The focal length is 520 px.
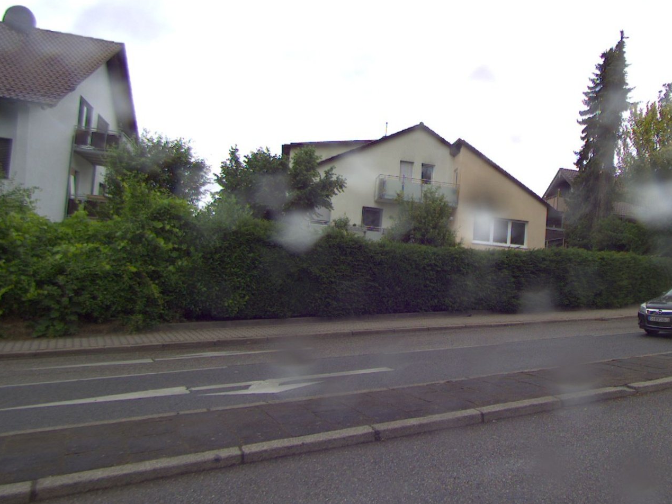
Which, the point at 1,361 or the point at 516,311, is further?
the point at 516,311

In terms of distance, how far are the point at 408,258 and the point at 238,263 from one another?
5.27 meters

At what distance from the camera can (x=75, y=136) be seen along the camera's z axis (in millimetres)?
23755

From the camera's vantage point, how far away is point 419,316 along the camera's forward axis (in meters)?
15.6

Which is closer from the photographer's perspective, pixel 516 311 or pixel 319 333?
pixel 319 333

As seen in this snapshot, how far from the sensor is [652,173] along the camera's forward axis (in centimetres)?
2495

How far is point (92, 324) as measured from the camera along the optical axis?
41.8ft

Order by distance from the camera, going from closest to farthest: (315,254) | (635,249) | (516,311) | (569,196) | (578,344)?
(578,344), (315,254), (516,311), (635,249), (569,196)

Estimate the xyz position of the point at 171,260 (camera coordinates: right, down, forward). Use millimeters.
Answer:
(-4012, 202, 13488)

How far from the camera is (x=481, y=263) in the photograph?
1743 centimetres

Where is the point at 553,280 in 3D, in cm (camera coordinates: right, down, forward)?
(818, 102, 1879)

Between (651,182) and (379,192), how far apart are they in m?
15.0

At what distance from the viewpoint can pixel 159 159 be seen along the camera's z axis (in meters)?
17.0

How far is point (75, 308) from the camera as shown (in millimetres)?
12413

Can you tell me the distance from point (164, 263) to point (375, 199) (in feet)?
57.0

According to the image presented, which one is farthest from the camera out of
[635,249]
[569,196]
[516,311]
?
[569,196]

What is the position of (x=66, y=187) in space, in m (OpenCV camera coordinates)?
(-11.33, -2.64, 23.81)

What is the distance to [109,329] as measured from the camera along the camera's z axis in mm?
12876

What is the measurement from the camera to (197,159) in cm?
1775

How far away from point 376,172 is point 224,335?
18.8 meters

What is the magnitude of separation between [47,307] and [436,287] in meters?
10.5

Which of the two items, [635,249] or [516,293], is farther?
[635,249]

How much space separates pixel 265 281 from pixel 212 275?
1.39m
